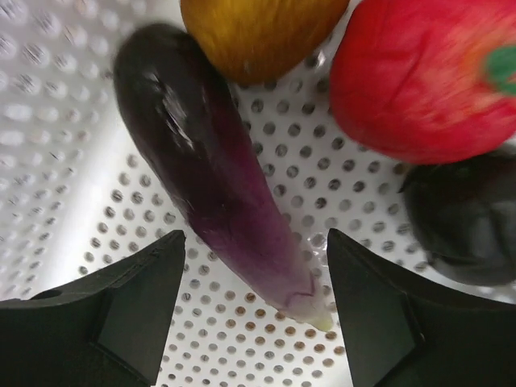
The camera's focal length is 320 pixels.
[INFO] camera-to-white perforated basket distance: 7 inches.
[INFO] the eggplant seen at (x=180, y=114) major axis length: 5 inches.
[INFO] the eggplant seen at (x=180, y=114) distance from lens: 4 inches.
